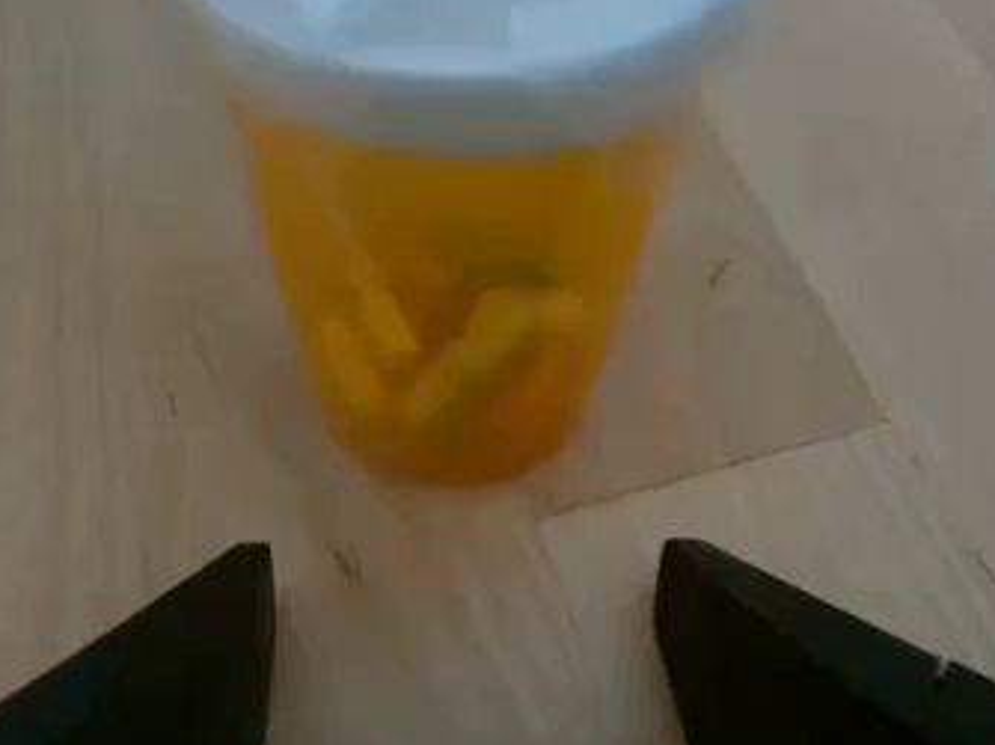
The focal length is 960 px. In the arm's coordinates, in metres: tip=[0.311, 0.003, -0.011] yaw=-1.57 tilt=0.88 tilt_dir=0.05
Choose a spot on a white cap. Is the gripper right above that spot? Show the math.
White cap: pixel (458, 13)
Where the gripper would land: (463, 586)
Error right in the image ≈ -0.001 m
Error up in the image ≈ 0.016 m
Image right, in the arm's axes = (cos(yaw), sin(yaw)) = (cos(-1.57), sin(-1.57)) = (0.001, -1.000)
Image up, in the arm's axes = (-sin(yaw), cos(yaw)) = (1.000, 0.001)
Move = error right × image right + error up × image up = -0.001 × (0.001, -1.000) + 0.016 × (1.000, 0.001) = (0.016, 0.001) m
Goal = tip + move = (0.311, 0.003) + (0.016, 0.001) = (0.327, 0.004) m
Distance to move = √(0.016² + 0.001²) = 0.016 m
Lined up (within 0.02 m)? 0.016 < 0.02, so yes
